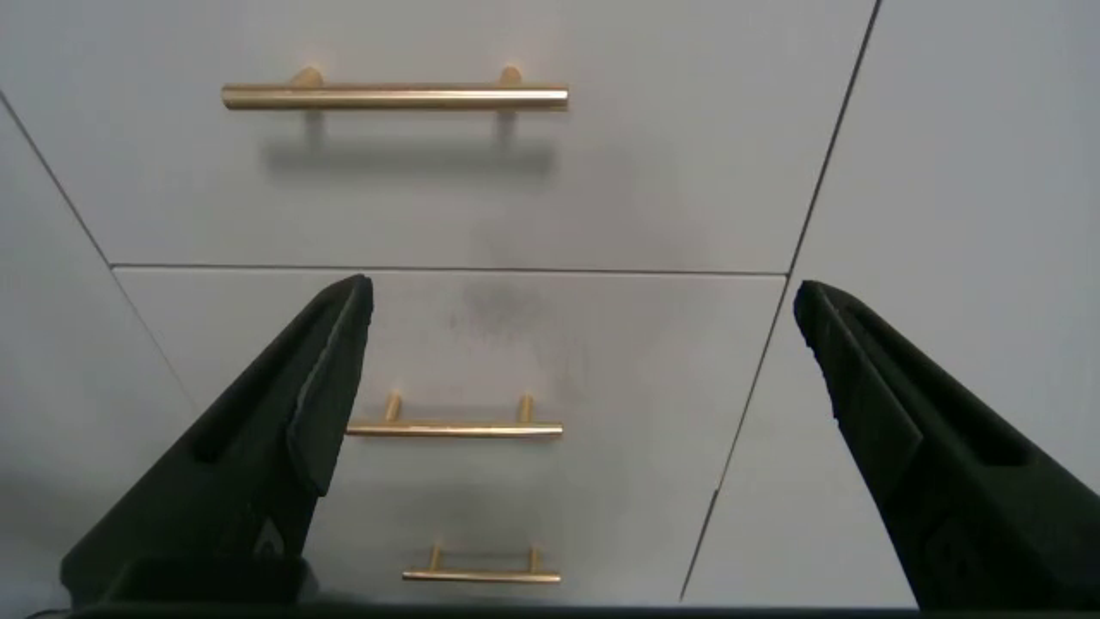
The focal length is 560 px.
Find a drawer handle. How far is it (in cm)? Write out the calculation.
Position in the image: (506, 95)
Edge pixels: (222, 89), (568, 89)
Apparent size = 568 - 222 = 346 px
True size ≈ 15.0 cm
Distance from the camera = focal length · true size / apparent size = 560 · 15.0 / 346 = 24.3 cm
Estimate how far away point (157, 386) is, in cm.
42.0
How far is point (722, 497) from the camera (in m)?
0.549
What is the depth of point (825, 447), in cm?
48.8
